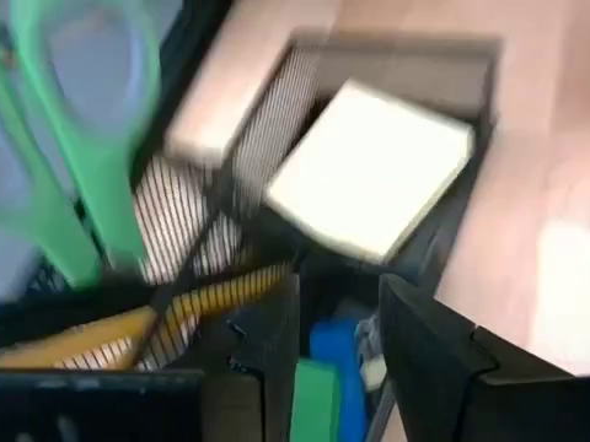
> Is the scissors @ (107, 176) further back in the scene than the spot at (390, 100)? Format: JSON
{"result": false}
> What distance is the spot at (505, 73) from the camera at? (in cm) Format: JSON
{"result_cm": 21.5}
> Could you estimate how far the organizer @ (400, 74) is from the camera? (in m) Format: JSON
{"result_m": 0.219}
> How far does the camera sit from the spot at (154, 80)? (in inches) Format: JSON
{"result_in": 4.9}
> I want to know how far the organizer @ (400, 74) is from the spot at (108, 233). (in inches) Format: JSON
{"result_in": 6.7}
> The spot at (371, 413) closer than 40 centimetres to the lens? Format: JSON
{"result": true}
